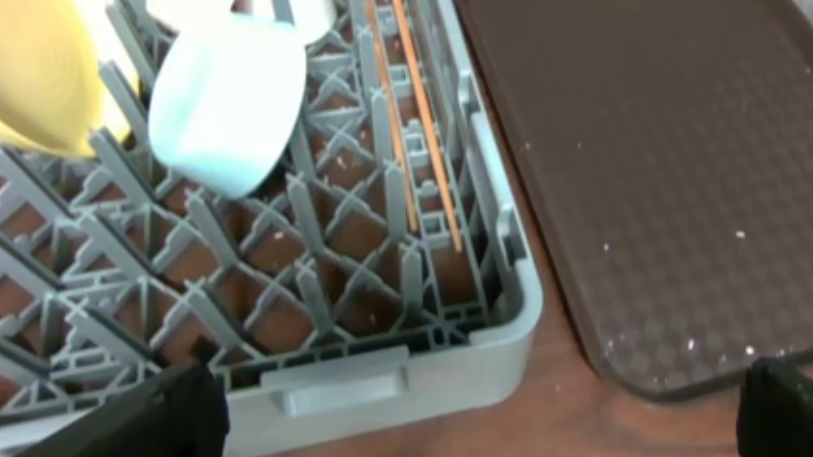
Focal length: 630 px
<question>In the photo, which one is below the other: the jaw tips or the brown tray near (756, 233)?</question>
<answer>In the photo, the jaw tips are below the brown tray near (756, 233).</answer>
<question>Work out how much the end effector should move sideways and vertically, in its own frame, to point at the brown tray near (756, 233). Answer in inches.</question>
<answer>You'd move 7.9 inches right and 6.2 inches down.</answer>
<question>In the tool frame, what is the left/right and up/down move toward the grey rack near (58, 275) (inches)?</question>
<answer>It's 9.8 inches left and 5.8 inches down.</answer>
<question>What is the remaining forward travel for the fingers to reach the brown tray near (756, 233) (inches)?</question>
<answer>That'd be 12.0 inches.</answer>
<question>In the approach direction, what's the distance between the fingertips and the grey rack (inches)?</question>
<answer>9.3 inches along the approach axis.</answer>
